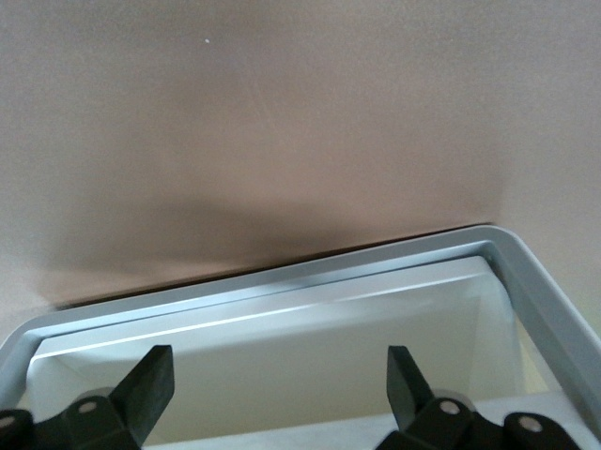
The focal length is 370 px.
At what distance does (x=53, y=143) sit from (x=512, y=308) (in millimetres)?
215

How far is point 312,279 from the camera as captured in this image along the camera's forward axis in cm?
19.0

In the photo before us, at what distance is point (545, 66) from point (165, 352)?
7.14 inches

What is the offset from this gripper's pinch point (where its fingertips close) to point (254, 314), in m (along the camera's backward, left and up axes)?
(-0.026, 0.015, 0.018)

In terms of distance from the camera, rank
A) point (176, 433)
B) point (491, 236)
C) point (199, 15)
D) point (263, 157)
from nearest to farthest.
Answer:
1. point (199, 15)
2. point (263, 157)
3. point (491, 236)
4. point (176, 433)

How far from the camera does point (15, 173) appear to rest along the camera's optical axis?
0.160 metres

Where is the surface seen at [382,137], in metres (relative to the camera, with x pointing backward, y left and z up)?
(-0.152, -0.033, 0.038)

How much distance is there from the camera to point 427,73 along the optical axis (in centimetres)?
13.5

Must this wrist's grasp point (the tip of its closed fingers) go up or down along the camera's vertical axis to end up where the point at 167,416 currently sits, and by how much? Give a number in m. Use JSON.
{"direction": "down", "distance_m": 0.085}

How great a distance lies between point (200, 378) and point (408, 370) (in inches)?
6.62

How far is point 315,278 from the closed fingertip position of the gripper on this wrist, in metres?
0.047

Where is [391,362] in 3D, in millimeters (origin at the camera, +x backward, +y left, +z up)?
(-145, -35, -53)

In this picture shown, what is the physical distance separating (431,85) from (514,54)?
30mm

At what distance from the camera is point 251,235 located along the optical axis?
18.7 cm

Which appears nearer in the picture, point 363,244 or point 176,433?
point 363,244

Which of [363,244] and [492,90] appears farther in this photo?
[363,244]

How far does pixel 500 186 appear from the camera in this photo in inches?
6.68

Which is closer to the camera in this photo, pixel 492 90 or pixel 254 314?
pixel 492 90

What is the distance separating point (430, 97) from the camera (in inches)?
5.56

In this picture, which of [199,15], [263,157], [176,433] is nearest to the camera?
[199,15]

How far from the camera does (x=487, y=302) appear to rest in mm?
189

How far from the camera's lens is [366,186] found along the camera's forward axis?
0.552 feet

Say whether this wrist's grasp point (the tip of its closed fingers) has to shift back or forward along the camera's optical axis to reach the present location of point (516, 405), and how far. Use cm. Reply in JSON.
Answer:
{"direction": "back", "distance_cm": 2.8}

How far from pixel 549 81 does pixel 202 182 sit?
0.483 ft

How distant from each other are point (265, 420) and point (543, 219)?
0.252 meters

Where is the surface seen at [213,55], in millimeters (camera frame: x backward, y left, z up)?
(-130, 32, 62)

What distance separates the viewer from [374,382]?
0.866 feet
